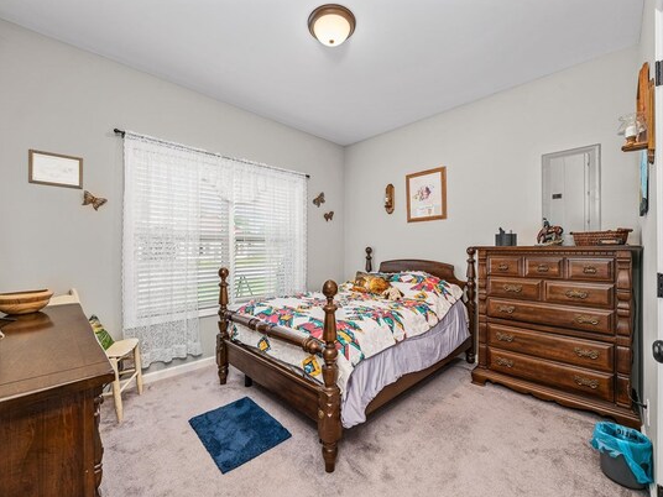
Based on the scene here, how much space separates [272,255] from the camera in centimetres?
387

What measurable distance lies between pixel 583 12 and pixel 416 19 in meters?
1.15

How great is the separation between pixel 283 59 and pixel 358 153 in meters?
2.13

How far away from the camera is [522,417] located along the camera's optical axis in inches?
89.8

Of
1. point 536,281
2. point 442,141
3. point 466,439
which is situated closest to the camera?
point 466,439

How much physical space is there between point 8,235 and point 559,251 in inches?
162

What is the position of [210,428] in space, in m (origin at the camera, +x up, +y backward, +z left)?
(-1.26, -2.19, 0.84)

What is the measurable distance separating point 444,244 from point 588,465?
7.42 ft

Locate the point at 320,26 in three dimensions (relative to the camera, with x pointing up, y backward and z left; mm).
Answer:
(1544, -2154, 72)

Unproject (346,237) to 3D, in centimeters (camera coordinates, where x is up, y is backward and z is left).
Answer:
(16, -475, -24)

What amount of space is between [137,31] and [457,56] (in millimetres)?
2543

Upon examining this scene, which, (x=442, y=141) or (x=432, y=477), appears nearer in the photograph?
(x=432, y=477)

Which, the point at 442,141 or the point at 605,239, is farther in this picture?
the point at 442,141

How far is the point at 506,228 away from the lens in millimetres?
3145

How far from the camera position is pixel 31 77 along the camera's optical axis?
2.37m

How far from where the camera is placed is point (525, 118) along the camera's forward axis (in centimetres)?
304

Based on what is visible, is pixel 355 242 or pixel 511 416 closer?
pixel 511 416

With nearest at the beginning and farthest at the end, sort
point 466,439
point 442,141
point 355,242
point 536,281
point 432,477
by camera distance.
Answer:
point 432,477
point 466,439
point 536,281
point 442,141
point 355,242

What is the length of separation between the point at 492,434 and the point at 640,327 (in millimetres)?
1390

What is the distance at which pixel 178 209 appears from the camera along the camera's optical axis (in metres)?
3.08

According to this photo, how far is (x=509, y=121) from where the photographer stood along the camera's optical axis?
10.3ft

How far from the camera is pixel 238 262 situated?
3.56 metres

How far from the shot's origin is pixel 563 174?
2.83 m
